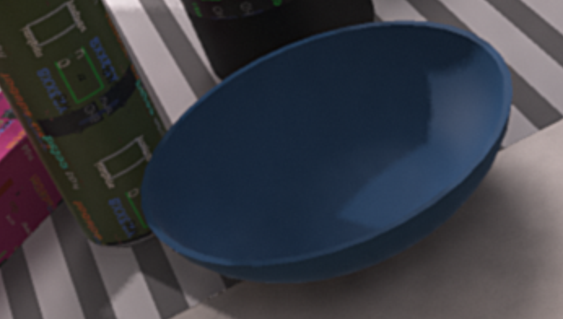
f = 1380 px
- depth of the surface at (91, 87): 55.6 cm
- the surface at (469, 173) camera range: 49.3 cm
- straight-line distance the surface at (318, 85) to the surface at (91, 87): 10.7 cm
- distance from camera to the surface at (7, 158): 62.3 cm
